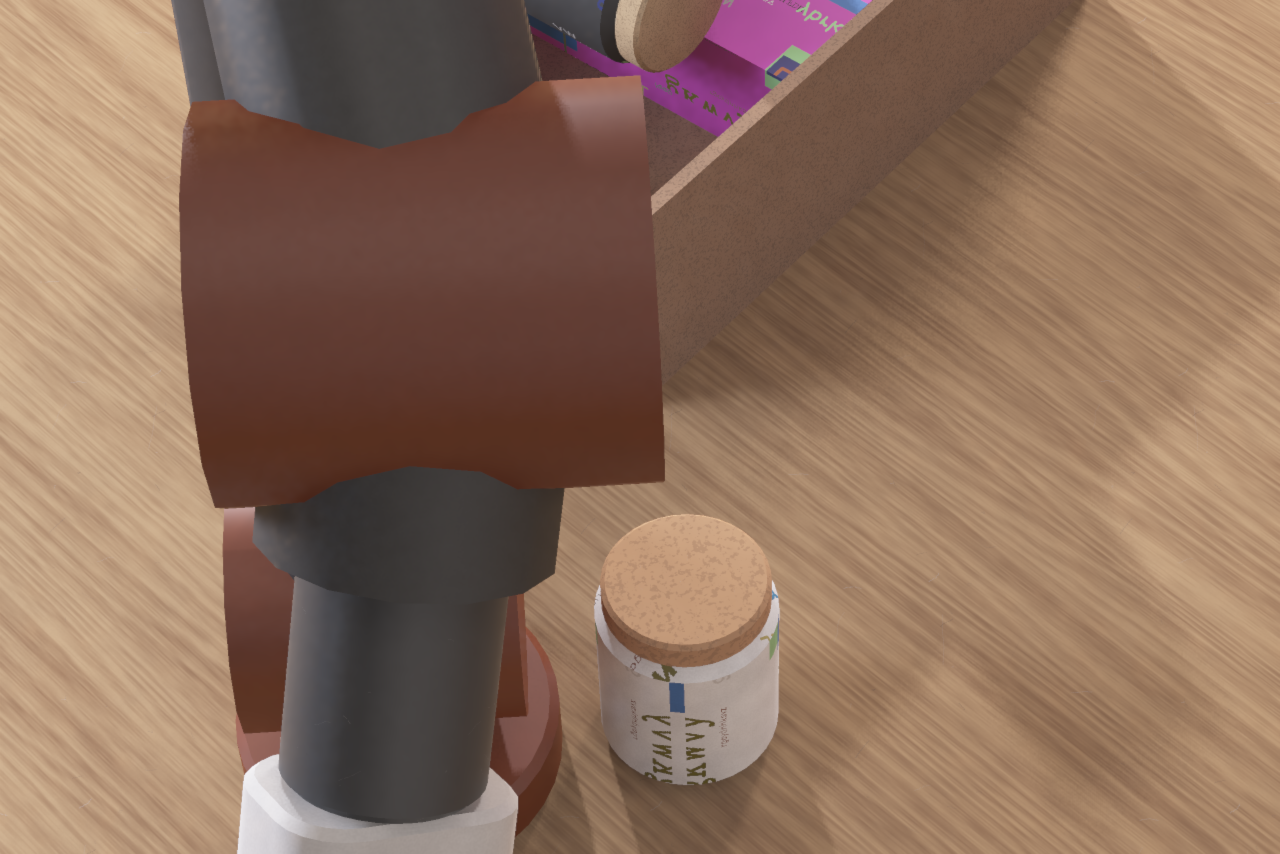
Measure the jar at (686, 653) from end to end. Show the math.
Physical size ~ 11.9 cm
Endpoints: (686, 514), (686, 784)
Size in pixels = 784 - 514 = 270 px
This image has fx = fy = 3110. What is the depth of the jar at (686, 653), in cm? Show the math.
Depth = focal length * physical size / size in pixels = 3110 * 11.9 / 270 = 137.1 cm
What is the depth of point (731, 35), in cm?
154.6
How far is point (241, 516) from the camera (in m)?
1.236
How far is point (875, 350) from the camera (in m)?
1.502
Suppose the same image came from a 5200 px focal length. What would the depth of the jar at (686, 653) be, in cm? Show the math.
Depth = focal length * physical size / size in pixels = 5200 * 11.9 / 270 = 229.2 cm
